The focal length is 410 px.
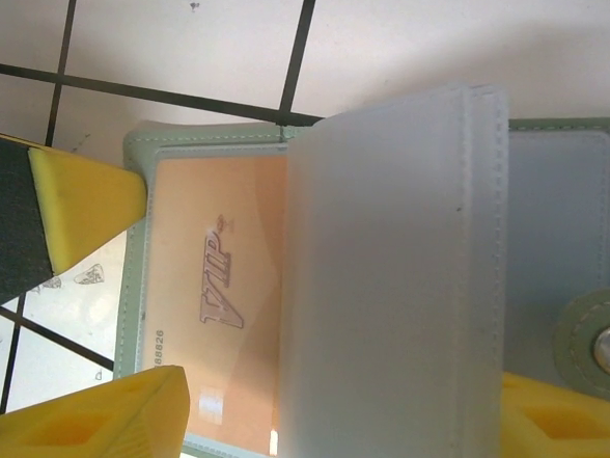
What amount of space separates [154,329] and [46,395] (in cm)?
7.3

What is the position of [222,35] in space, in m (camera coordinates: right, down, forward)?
(-0.027, -0.063, 0.134)

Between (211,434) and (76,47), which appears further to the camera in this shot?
(76,47)

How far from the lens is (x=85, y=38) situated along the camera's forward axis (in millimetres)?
156

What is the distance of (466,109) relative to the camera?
2.47 inches

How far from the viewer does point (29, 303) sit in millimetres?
168

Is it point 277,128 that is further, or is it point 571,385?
point 277,128

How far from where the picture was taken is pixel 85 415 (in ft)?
0.229

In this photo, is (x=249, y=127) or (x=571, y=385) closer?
(x=571, y=385)

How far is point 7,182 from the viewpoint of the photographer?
0.102 metres

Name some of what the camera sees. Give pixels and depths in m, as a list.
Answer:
- tan-orange credit card (217, 302): 0.124 m
- sage-green card holder (135, 292): 0.142 m
- frosted sleeve (388, 292): 0.071 m

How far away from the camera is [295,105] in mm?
125

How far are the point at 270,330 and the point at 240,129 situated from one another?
64 mm

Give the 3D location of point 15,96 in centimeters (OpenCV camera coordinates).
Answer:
(-12.1, -5.6, 17.0)

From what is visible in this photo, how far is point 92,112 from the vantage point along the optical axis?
0.508 feet

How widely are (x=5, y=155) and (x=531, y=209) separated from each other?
0.129 metres

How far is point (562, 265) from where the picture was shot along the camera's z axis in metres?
0.094
